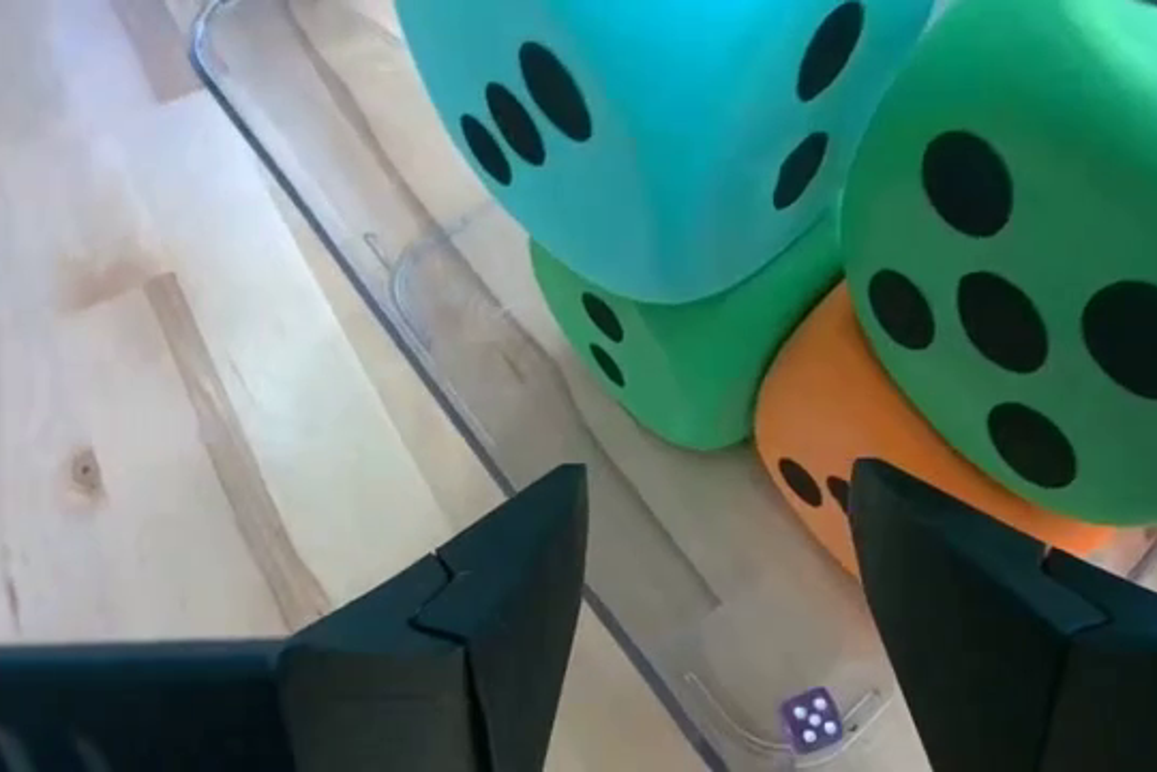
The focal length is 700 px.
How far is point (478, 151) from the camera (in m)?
0.151
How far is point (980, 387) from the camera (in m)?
0.123
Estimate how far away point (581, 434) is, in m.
0.238
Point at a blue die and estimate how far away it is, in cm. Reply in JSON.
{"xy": [658, 119], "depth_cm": 10.5}
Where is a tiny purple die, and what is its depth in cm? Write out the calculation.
Pixel: (810, 717)
Endpoints: (787, 730), (837, 710)
Apparent size = √((837 − 787)² + (730 − 710)²) = 54 px
Real size ≈ 1.5 cm
Depth = focal length × real size / apparent size = 700 × 1.5 / 54 = 19.4 cm
